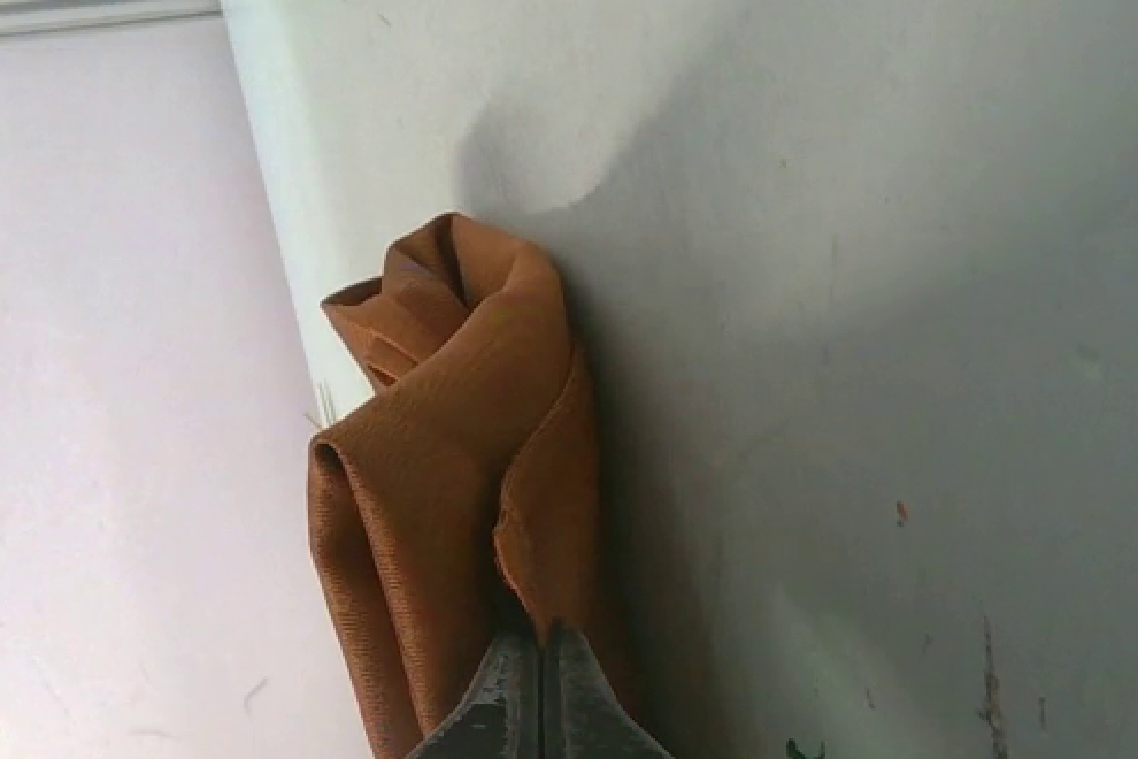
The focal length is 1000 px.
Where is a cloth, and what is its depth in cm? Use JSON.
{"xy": [454, 474], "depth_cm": 15.4}
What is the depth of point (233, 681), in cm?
92.1
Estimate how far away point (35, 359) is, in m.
0.850
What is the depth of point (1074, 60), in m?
0.077
